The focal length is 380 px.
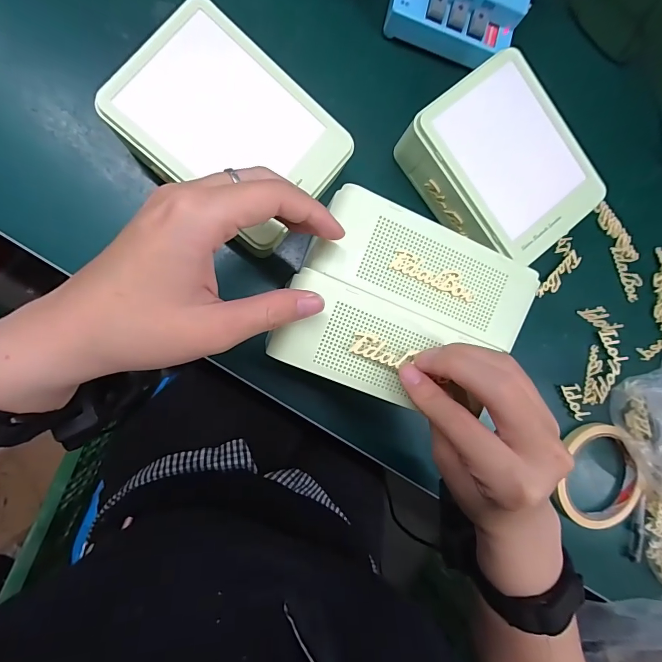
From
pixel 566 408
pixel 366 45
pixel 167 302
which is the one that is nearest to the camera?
pixel 167 302

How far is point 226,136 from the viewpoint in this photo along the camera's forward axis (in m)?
0.253

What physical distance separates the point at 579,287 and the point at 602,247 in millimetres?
49

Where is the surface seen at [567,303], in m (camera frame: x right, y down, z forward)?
(0.220, -0.026, 0.358)

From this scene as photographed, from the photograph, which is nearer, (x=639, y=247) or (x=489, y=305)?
(x=489, y=305)

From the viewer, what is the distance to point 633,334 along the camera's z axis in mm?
372

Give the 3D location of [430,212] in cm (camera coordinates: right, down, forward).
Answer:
(8.4, -10.0, 32.7)

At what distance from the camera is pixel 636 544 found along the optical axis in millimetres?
371

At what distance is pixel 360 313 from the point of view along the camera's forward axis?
0.713ft

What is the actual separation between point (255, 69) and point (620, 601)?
555 mm

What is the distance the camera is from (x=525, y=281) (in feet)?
0.777

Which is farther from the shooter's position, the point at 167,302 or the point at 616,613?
the point at 616,613

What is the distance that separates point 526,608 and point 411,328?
18.2 cm

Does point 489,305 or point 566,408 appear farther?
point 566,408

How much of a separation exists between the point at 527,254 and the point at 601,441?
0.733 feet

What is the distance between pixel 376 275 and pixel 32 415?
18.4 cm

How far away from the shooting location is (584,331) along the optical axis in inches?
14.24

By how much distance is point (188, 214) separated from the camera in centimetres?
15.2

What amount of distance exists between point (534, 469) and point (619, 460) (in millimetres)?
289

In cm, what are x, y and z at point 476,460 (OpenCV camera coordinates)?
(6.7, 6.0, 17.7)

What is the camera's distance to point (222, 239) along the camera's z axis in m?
0.161

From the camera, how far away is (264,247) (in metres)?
0.261

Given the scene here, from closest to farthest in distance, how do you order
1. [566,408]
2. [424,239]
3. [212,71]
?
[424,239]
[212,71]
[566,408]
